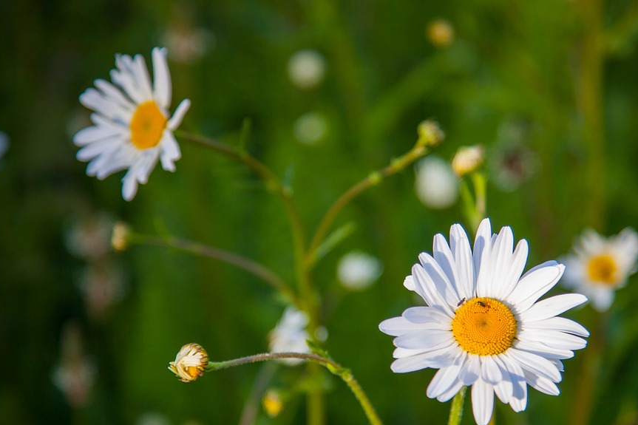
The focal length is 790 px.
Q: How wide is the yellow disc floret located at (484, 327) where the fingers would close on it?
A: 0.5 inches
